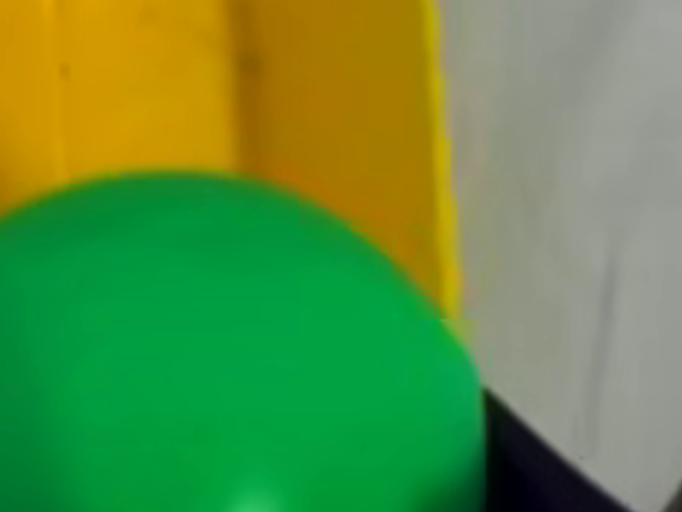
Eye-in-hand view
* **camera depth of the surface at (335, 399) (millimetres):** 104
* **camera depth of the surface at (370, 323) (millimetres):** 110
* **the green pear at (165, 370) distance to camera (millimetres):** 99
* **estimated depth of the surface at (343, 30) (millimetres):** 325
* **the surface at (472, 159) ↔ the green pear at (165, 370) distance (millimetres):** 312
